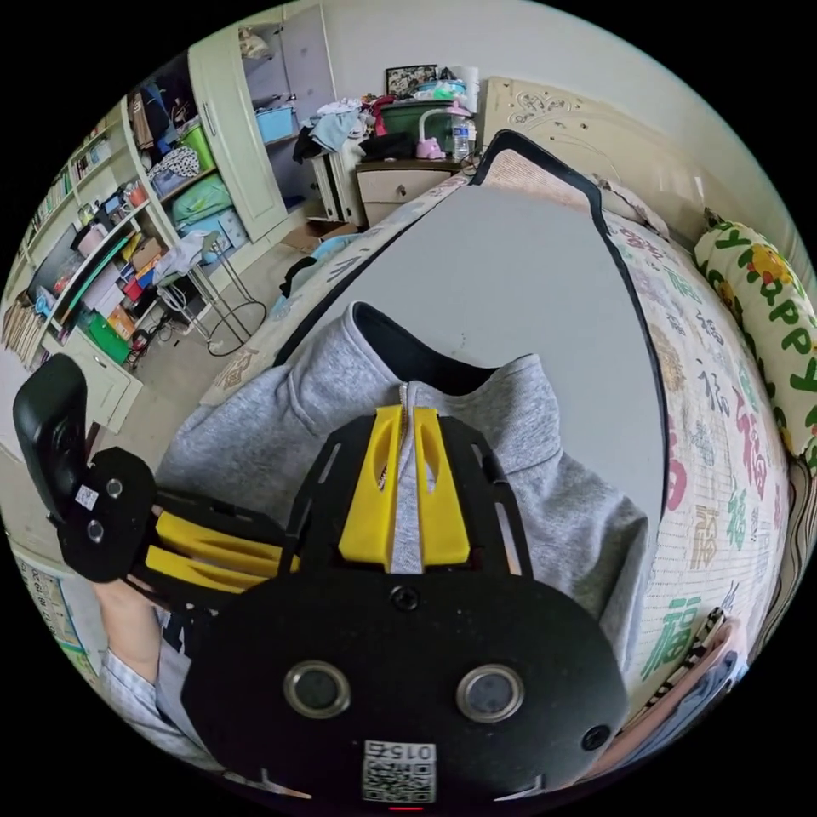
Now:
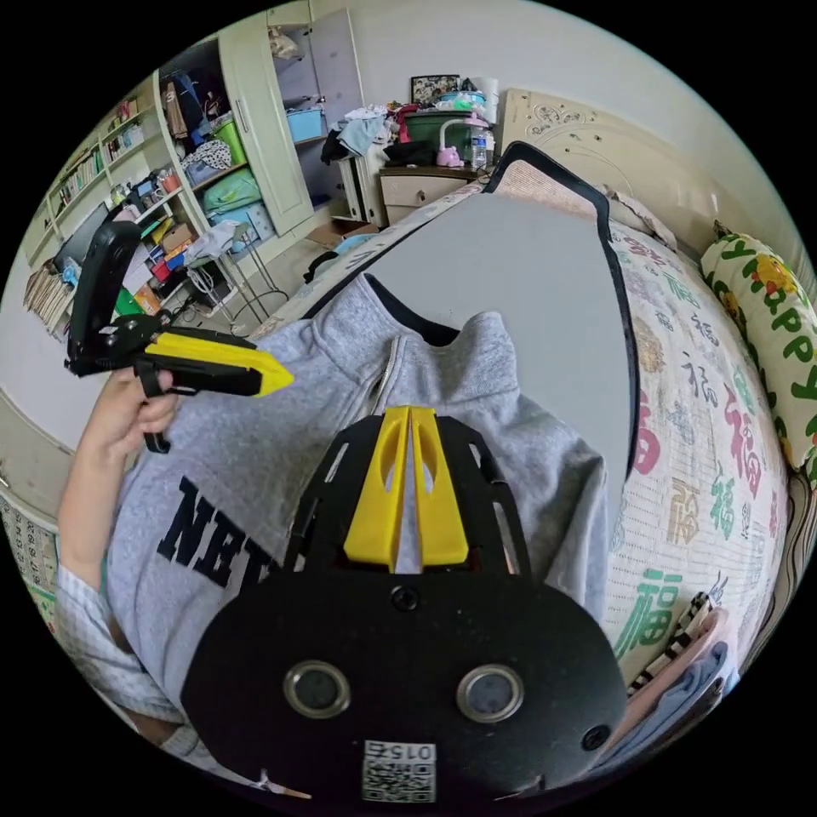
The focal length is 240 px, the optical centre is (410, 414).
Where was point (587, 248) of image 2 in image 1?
[589, 245]
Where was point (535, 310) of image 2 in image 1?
[558, 330]
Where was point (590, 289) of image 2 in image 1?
[605, 297]
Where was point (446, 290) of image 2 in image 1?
[452, 309]
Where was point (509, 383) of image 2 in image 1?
[551, 448]
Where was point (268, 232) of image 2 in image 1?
[241, 239]
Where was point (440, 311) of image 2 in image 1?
[450, 341]
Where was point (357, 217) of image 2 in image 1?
[334, 217]
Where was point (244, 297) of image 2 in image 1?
[219, 312]
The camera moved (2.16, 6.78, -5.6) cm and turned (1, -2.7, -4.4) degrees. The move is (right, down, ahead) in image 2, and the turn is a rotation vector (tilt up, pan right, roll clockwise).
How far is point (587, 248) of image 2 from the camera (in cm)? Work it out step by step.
Match in image 1: (589, 245)
Lens distortion: too large to triangulate
Estimated depth ≈ 43.4 cm
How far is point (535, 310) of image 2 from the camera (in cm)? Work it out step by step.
Match in image 1: (558, 330)
Lens distortion: too large to triangulate
Estimated depth ≈ 31.1 cm
